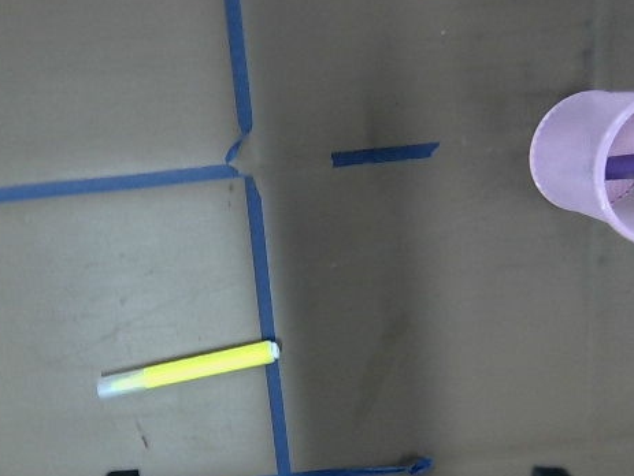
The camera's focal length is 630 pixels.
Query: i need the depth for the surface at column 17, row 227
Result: 433 millimetres.
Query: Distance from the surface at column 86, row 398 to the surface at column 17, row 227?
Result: 136 millimetres.
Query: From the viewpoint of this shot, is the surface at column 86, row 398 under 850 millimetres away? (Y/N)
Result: Y.
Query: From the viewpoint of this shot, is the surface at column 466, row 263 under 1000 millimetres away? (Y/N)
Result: Y.
